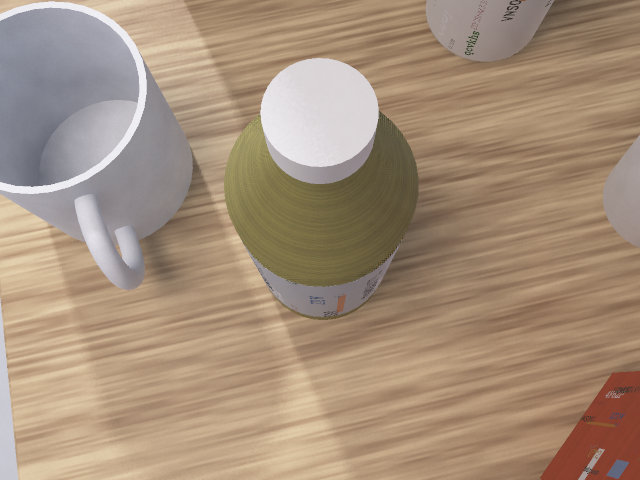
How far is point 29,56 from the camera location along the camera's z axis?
28.8 cm

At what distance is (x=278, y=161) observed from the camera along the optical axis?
160mm

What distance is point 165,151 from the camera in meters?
0.287

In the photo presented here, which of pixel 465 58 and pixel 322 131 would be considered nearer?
pixel 322 131

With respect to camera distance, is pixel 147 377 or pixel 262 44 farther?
pixel 262 44

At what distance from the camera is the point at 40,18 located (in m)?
0.268

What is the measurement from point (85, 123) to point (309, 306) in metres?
0.175

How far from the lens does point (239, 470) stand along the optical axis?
0.988 ft

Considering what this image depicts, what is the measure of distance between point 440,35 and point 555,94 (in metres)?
0.074

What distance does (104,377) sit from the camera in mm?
312

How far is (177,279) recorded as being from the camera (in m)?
0.324

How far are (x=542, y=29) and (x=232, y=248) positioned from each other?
0.222 m

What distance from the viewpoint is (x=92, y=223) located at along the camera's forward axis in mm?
250

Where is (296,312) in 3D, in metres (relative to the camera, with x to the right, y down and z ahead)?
(-0.012, 0.037, 0.311)

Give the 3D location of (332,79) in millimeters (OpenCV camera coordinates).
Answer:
(3, -41, 156)

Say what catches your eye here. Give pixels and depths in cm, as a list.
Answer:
- mug (79, 124): 34.2 cm

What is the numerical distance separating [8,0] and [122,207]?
18.1cm
